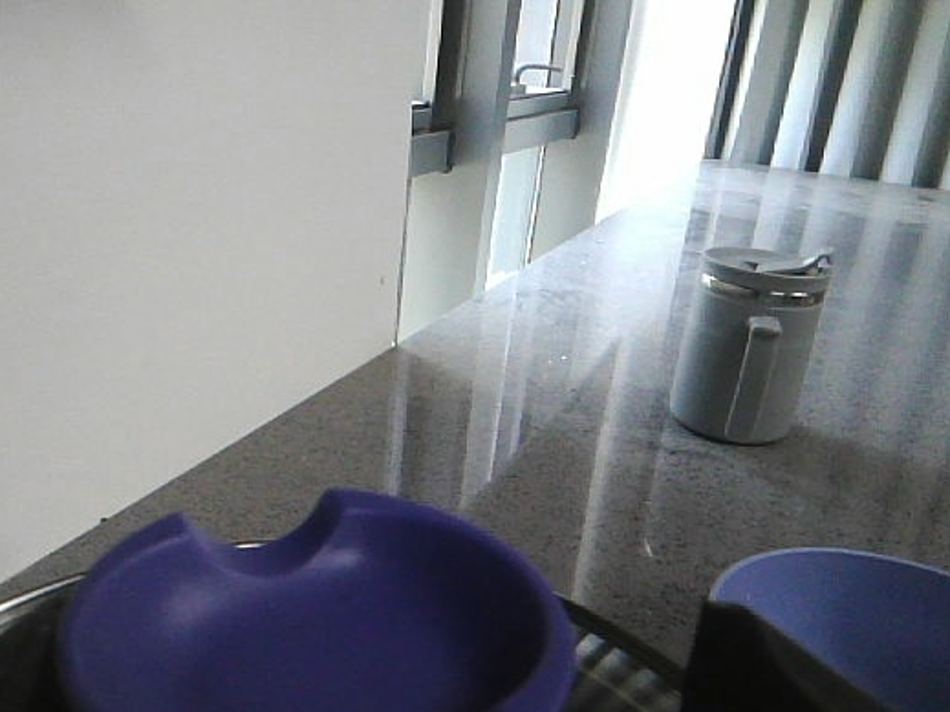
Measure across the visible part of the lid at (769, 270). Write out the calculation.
Physical span ≈ 8.6 cm
Opposite edges: (703, 269), (829, 272)
Span in pixels = √((829 - 703)² + (272 - 269)²) = 126 px
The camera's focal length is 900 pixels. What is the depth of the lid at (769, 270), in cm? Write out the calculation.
Distance = focal length × physical span / span in pixels = 900 × 8.6 / 126 = 61.4 cm
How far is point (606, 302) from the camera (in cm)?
95.2
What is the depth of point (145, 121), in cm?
43.4
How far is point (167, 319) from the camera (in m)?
0.48
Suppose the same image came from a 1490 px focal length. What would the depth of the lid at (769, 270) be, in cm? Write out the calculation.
Distance = focal length × physical span / span in pixels = 1490 × 8.6 / 126 = 101.7 cm
